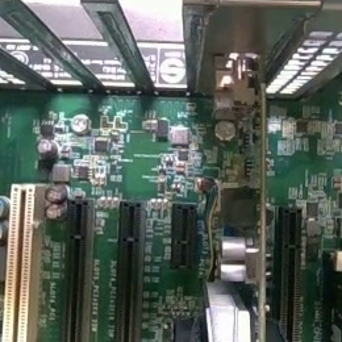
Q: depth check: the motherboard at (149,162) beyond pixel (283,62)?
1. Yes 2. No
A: 1. Yes
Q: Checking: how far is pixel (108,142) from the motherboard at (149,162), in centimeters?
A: 1.8cm
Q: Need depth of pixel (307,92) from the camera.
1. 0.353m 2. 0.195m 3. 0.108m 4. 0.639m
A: 2. 0.195m
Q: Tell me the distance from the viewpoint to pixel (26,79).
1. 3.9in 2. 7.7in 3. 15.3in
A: 2. 7.7in
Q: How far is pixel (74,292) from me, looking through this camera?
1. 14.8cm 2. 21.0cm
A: 2. 21.0cm
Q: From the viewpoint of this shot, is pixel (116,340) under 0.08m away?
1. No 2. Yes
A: 1. No
